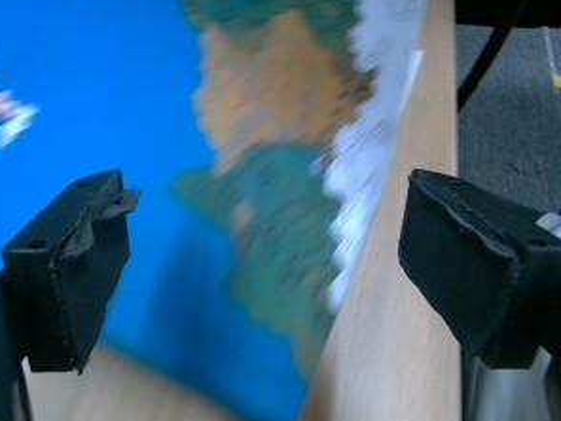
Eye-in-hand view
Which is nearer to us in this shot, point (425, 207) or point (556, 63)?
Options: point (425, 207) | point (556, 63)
point (425, 207)
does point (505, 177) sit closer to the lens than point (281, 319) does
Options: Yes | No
No
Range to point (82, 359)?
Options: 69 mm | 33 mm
69 mm
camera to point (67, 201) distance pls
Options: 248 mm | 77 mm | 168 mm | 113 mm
77 mm
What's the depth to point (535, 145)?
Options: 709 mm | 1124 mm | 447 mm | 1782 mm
1124 mm
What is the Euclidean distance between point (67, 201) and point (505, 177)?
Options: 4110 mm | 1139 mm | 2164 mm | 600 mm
1139 mm
